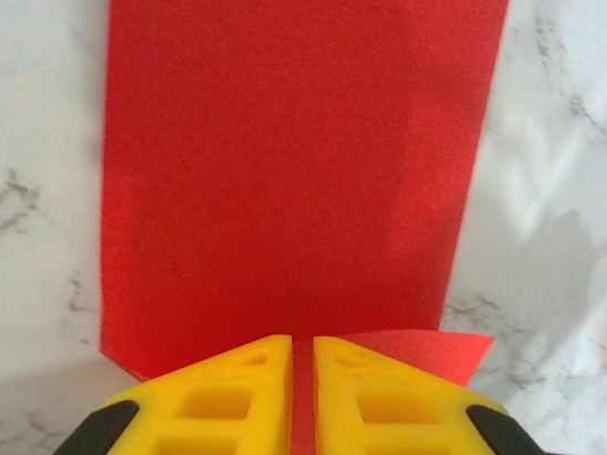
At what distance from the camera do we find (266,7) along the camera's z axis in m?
0.083

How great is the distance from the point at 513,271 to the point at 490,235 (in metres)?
0.023

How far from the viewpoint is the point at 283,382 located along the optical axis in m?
0.071

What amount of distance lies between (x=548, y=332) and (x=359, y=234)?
11.8 cm

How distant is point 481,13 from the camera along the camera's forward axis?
0.115 meters

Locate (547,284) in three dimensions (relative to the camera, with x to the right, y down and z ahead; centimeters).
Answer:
(9.4, 2.2, 16.9)

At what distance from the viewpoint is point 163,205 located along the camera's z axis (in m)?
0.082

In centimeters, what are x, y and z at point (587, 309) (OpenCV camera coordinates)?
(12.6, 3.6, 19.4)

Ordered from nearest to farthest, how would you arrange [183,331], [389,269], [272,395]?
1. [272,395]
2. [183,331]
3. [389,269]

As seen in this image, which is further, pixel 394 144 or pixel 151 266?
pixel 394 144

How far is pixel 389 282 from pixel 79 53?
0.089 meters

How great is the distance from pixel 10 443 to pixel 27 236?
38 mm

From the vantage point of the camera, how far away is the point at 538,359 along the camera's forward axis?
18.0 centimetres

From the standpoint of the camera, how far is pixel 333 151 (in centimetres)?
10.0

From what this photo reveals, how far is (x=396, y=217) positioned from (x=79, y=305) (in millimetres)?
77

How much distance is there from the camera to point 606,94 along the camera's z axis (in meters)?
0.160

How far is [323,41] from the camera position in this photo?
9.2cm

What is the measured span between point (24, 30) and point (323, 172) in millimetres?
61

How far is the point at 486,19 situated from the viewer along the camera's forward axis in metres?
0.117

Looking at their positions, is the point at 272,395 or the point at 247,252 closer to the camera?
the point at 272,395

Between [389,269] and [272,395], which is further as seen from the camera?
[389,269]

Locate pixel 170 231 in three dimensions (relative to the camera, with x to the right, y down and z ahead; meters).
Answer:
(-0.026, 0.001, 0.084)

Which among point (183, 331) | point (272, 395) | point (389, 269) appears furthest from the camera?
point (389, 269)
